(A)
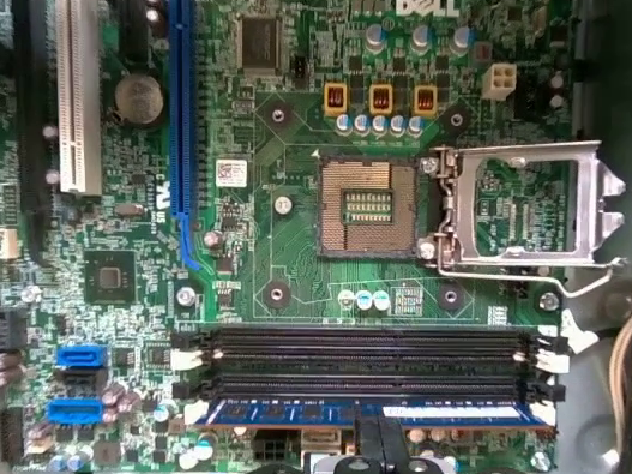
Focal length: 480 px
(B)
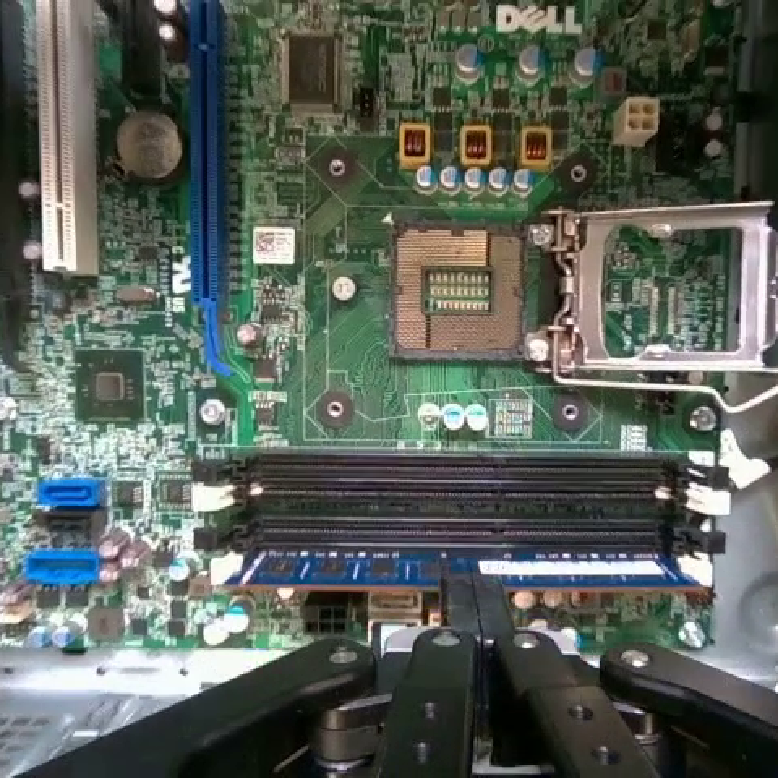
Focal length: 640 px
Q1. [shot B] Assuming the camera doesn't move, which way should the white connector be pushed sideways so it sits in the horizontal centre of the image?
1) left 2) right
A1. 1

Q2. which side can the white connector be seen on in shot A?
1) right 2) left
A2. 1

